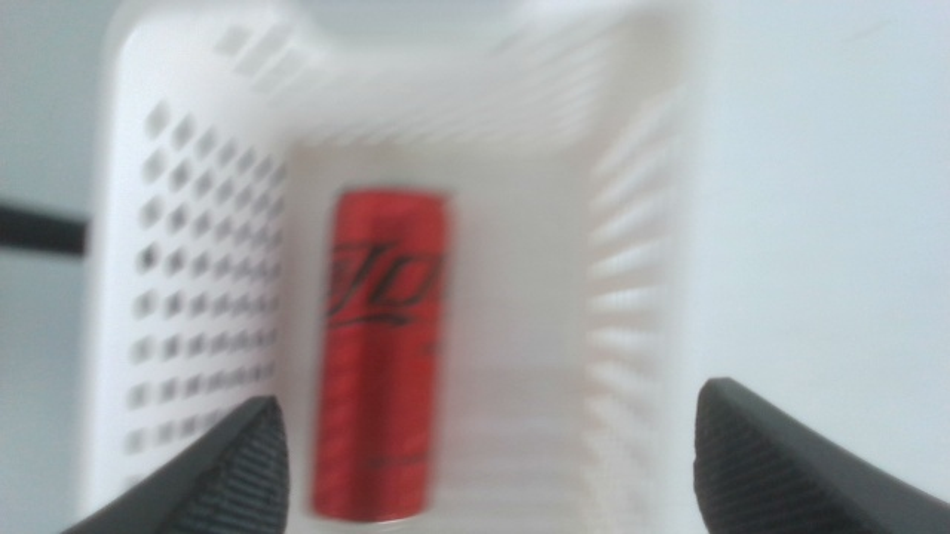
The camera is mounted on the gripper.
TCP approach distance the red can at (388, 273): 15.7 cm
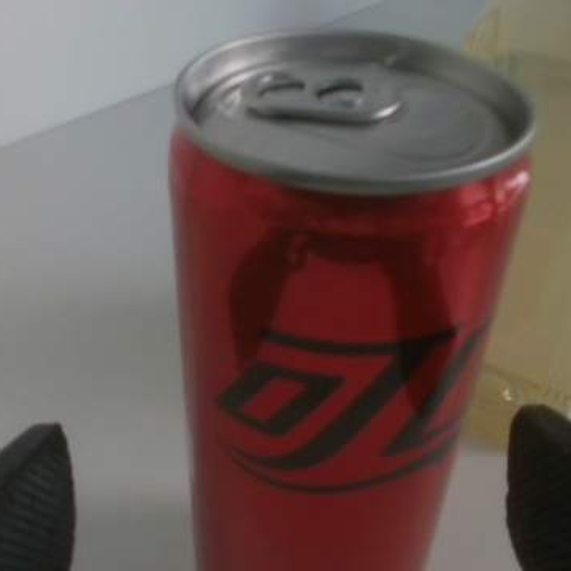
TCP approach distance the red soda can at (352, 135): 3.2 cm
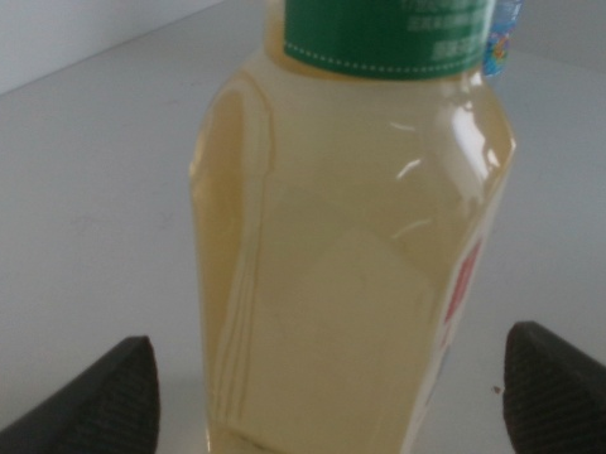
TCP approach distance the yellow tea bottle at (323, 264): 15.7 cm
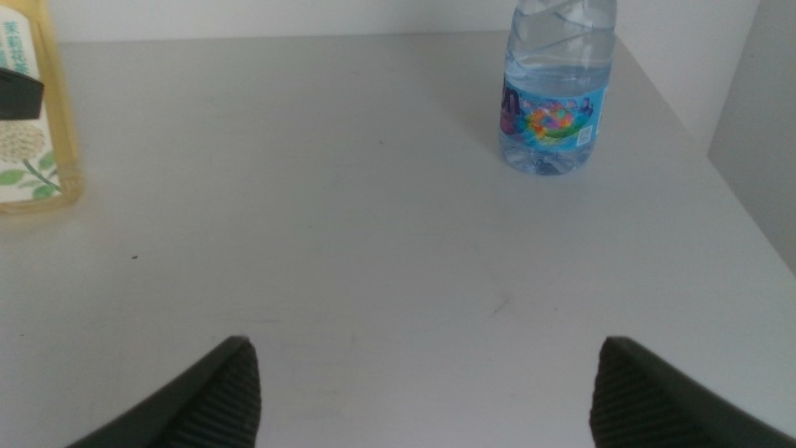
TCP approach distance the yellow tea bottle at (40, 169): 22.0 cm
